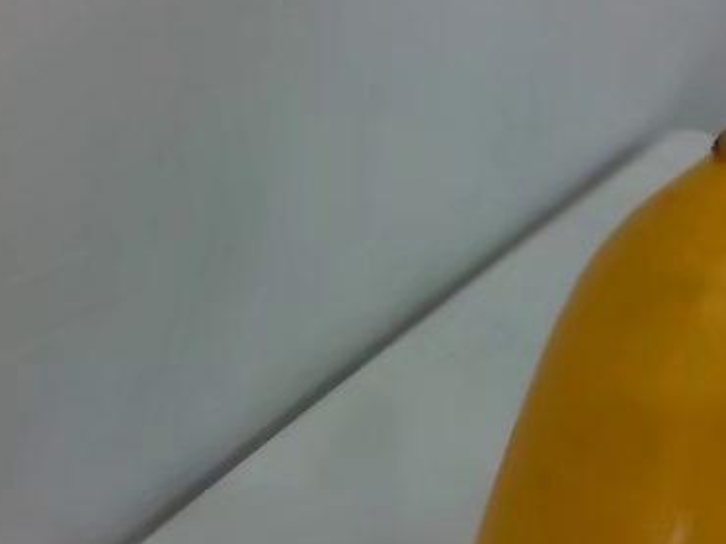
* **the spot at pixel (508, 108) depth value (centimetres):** 58.6
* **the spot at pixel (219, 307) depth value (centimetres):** 46.3
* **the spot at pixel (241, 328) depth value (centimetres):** 48.7
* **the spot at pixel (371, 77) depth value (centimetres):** 46.9
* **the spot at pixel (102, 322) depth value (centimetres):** 40.4
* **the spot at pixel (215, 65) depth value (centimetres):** 38.4
